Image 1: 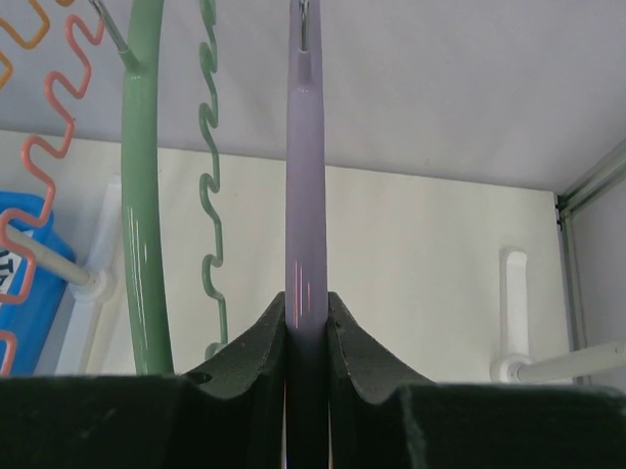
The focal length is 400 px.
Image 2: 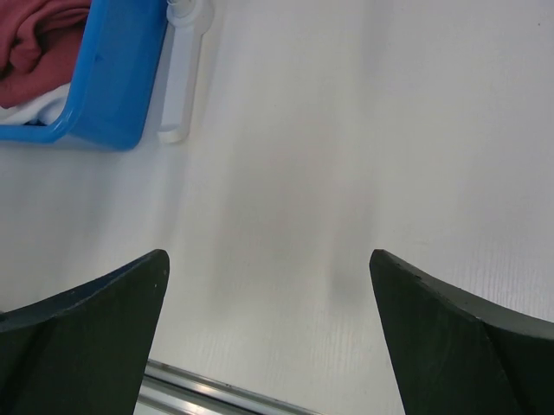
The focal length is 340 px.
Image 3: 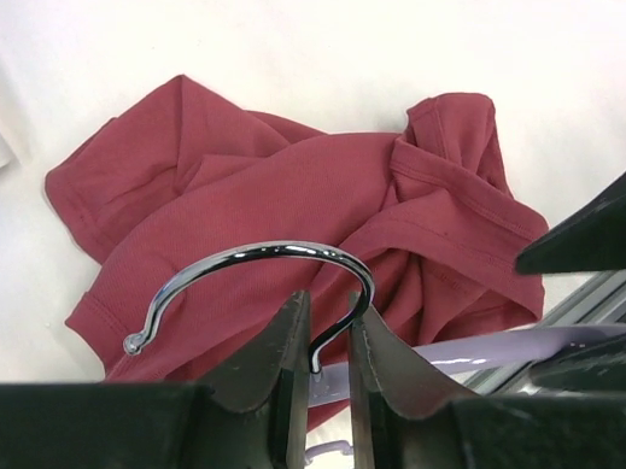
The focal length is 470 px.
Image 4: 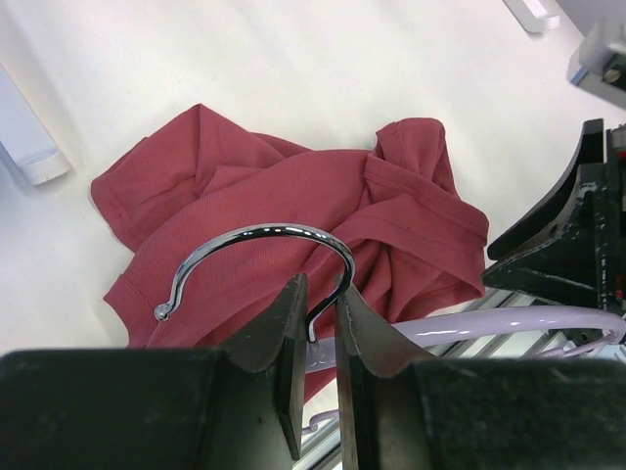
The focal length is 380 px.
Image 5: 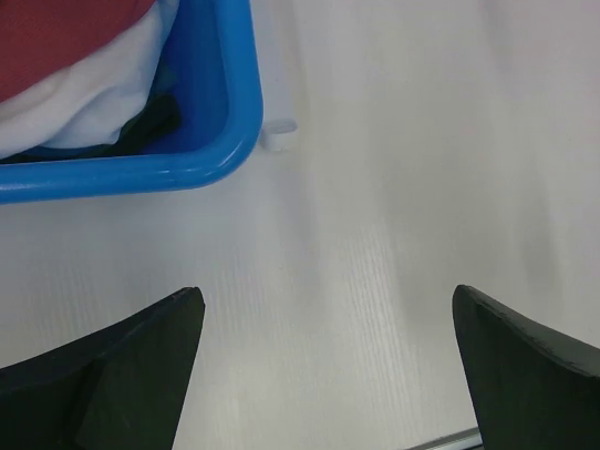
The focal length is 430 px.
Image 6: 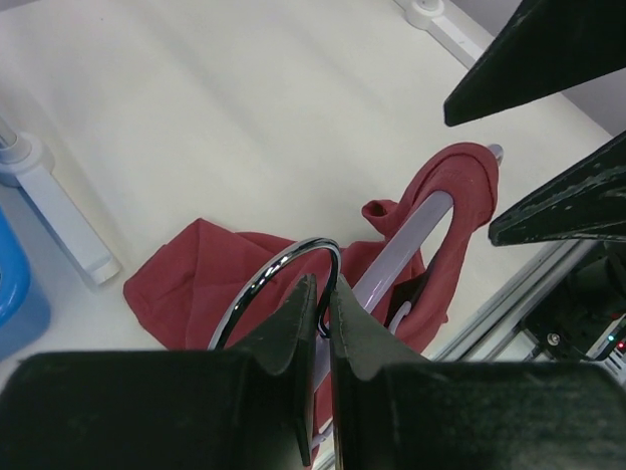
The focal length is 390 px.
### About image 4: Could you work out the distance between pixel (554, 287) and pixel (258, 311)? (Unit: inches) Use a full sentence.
Taking depth into account, pixel (554, 287) and pixel (258, 311) are 7.8 in apart.

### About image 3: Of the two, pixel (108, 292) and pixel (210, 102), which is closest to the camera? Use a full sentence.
Between pixel (210, 102) and pixel (108, 292), the nearer to the camera turns out to be pixel (108, 292).

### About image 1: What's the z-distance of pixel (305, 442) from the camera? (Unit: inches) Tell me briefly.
The photo places pixel (305, 442) at a depth of 3.9 in.

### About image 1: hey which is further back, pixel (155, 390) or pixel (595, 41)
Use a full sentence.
In terms of distance to the camera, between pixel (155, 390) and pixel (595, 41) the larger belongs to pixel (595, 41).

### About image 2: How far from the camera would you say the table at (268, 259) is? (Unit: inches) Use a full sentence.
Measured from the camera, the table at (268, 259) is 14.2 in away.

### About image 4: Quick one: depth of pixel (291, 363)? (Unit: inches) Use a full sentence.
From the look of it, pixel (291, 363) is 3.1 in from the camera.

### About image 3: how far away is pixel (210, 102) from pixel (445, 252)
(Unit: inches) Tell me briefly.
The Euclidean distance from pixel (445, 252) to pixel (210, 102) measures 7.0 in.

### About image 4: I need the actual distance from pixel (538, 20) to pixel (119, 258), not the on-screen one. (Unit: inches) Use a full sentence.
Taking depth into account, pixel (538, 20) and pixel (119, 258) are 22.7 in apart.

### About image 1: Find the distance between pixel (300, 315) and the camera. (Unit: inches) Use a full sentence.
From the look of it, pixel (300, 315) is 4.3 in from the camera.

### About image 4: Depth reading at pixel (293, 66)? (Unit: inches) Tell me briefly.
The distance between the lens and pixel (293, 66) is 15.2 in.

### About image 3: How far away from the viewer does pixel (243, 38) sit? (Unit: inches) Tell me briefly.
The depth of pixel (243, 38) is 14.1 in.

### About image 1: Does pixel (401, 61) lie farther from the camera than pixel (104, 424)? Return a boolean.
true

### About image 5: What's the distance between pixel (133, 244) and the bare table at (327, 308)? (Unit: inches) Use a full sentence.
The bare table at (327, 308) lies at a distance from pixel (133, 244) of about 6.1 in.

